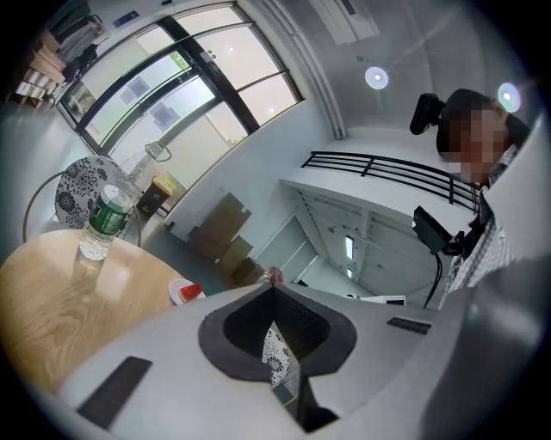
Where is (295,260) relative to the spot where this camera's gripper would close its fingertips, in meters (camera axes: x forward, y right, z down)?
(4.277, 0.798, 1.381)

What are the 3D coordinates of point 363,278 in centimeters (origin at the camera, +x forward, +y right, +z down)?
(367.2, 309.3, 198.0)

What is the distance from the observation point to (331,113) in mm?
2635

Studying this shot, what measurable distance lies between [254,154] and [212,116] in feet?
3.638

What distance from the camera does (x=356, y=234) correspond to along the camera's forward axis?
8.339ft

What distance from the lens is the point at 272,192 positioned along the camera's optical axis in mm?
2902

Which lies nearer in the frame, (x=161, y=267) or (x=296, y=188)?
(x=161, y=267)

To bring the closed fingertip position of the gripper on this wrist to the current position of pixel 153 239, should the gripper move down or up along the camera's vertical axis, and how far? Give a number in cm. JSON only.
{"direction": "down", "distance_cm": 19.9}

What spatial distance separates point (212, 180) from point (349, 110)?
394.3 centimetres

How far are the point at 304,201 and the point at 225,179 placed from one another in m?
2.103

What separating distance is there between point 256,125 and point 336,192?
6.962ft

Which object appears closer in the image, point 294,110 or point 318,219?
point 294,110

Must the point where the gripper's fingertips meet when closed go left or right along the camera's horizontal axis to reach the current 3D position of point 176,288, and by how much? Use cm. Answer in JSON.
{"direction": "left", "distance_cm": 32.4}

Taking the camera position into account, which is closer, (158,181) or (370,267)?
(158,181)

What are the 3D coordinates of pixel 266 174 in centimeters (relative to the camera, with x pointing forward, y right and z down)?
(265.1, -13.1, -97.4)

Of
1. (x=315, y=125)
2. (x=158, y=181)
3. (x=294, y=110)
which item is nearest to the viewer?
(x=158, y=181)

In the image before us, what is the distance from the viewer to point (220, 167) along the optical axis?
2144 mm

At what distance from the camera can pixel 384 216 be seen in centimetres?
178.8

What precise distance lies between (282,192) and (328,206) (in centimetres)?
110.8

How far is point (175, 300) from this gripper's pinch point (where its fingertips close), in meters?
0.392

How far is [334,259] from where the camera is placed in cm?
484.9

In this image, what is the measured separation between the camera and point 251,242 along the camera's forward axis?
3.108 metres

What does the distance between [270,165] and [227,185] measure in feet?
3.292

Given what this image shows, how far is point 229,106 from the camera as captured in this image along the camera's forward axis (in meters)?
1.974

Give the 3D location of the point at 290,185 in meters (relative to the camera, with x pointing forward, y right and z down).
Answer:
(2.749, 0.388, -0.758)

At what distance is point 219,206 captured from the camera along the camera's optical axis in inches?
84.23

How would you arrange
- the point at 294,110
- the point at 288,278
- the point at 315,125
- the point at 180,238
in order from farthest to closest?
the point at 288,278, the point at 315,125, the point at 294,110, the point at 180,238
